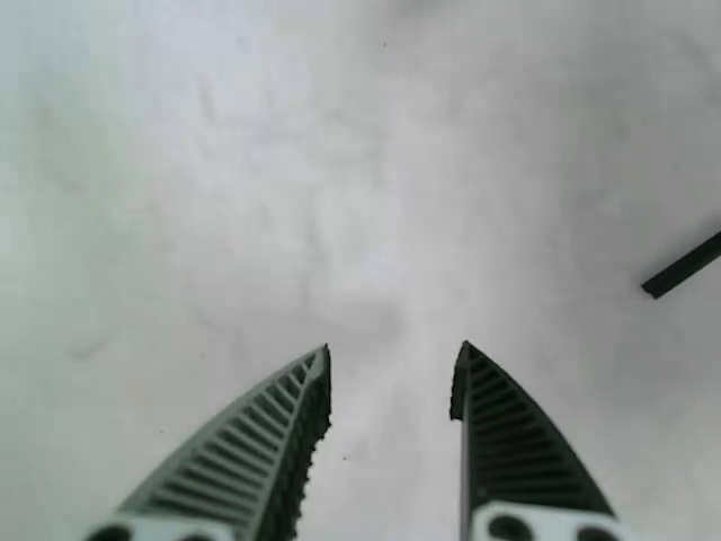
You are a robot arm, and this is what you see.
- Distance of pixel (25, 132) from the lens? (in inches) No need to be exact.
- About 5 inches.
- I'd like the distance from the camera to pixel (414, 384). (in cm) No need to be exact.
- 14 centimeters, roughly.
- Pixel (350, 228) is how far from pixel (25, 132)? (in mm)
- They're about 91 millimeters apart.
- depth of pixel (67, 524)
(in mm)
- About 152 millimeters.
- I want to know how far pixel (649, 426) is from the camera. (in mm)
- I'd say 133 millimeters.
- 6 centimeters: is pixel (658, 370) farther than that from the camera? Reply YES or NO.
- YES.
